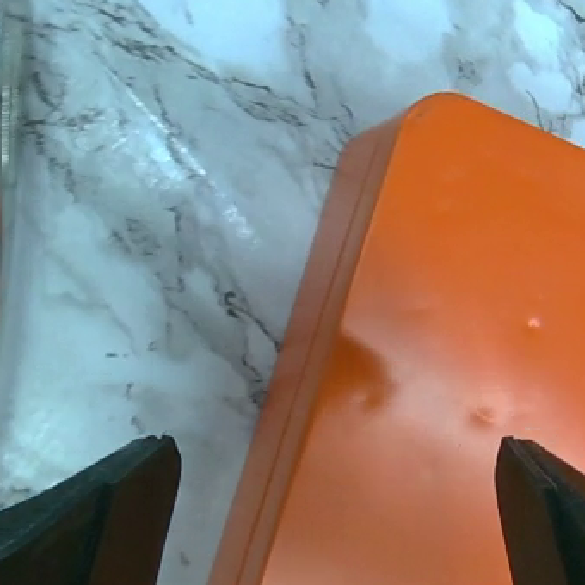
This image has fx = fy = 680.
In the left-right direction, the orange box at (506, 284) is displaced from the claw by 4.6 centimeters to the right.
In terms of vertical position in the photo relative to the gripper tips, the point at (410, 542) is further down.
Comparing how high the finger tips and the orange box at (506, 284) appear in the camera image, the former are lower.
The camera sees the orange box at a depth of 18.6 centimeters.
